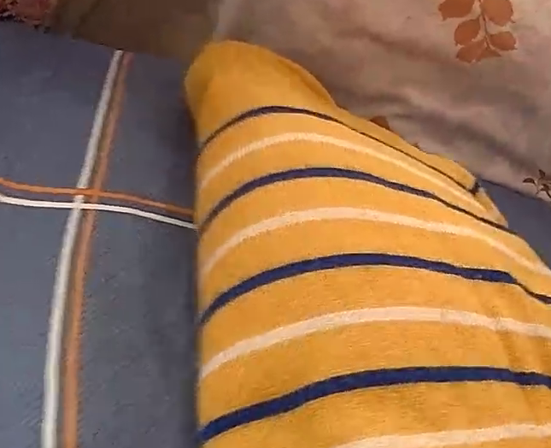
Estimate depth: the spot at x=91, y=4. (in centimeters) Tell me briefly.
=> The camera is separated from the spot at x=91, y=4 by 34 cm.
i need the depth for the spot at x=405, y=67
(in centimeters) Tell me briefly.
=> In this image, the depth of the spot at x=405, y=67 is roughly 38 cm.
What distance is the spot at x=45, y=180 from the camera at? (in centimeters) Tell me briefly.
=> Measured from the camera, the spot at x=45, y=180 is 19 cm away.
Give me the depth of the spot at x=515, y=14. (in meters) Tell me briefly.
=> The spot at x=515, y=14 has a depth from the camera of 0.34 m.
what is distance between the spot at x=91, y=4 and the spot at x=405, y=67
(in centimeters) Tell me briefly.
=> The 3D distance between the spot at x=91, y=4 and the spot at x=405, y=67 comes to 23 cm.
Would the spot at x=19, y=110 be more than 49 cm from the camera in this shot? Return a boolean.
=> False
